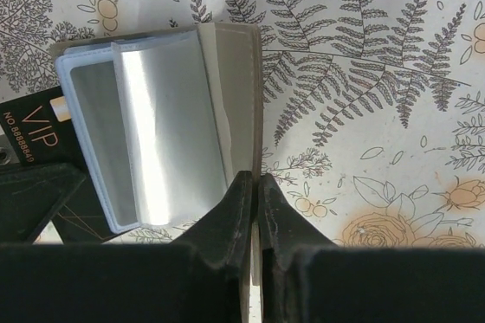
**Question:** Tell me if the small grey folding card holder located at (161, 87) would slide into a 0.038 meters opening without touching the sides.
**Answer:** No.

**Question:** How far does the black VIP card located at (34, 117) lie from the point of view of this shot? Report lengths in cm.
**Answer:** About 17.0 centimeters from the camera.

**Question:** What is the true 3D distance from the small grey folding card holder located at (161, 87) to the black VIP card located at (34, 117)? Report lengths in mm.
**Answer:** The distance is about 61 millimeters.

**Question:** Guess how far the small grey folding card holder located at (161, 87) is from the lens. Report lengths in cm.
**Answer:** 16.5 centimeters or so.

